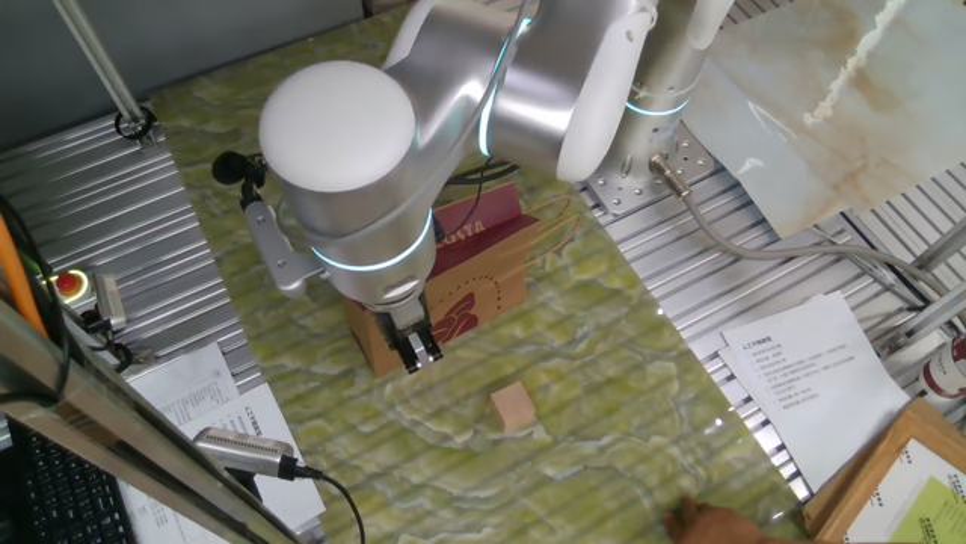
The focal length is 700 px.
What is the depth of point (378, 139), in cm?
39.0
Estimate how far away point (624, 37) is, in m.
0.469
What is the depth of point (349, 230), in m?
0.460
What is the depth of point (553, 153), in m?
0.480
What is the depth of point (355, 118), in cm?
38.2
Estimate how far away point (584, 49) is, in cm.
46.4
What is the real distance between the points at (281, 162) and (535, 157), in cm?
17.8
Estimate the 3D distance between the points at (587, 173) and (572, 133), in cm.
3.9
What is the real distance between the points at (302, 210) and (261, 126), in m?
0.078
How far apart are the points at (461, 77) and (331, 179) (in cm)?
11.3
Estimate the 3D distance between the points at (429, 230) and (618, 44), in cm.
19.8
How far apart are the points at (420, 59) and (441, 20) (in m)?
0.046
